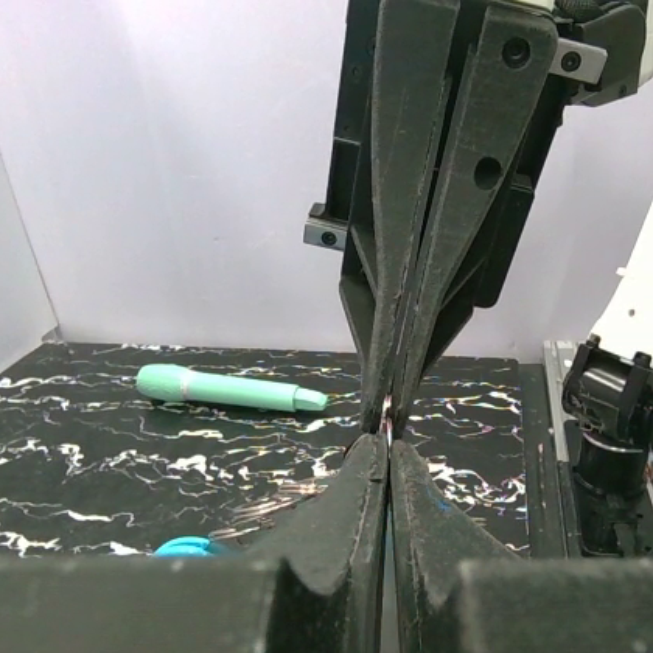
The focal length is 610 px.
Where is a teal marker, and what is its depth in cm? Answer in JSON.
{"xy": [160, 381], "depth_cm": 73.3}
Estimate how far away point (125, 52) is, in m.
0.727
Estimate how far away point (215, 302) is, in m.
0.882
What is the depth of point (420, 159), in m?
0.176
